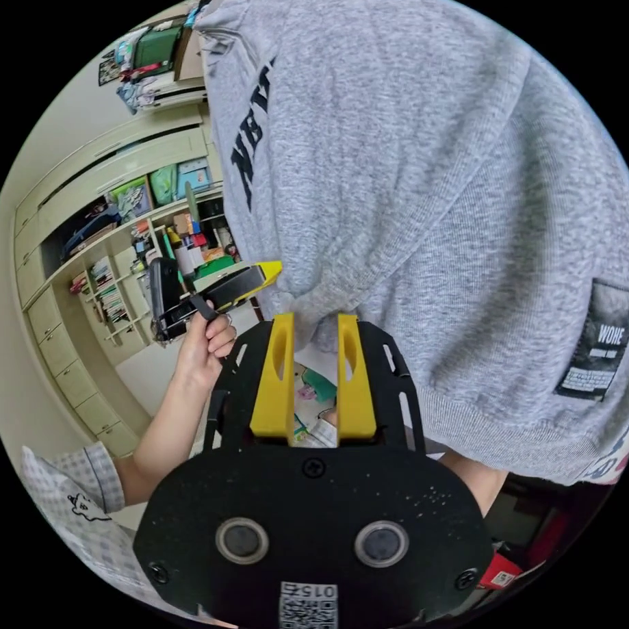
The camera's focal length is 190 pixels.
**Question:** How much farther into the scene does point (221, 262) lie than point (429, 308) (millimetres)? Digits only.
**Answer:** 2224

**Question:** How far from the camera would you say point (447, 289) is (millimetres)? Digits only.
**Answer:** 126

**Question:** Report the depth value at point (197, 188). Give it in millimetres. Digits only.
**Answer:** 1906

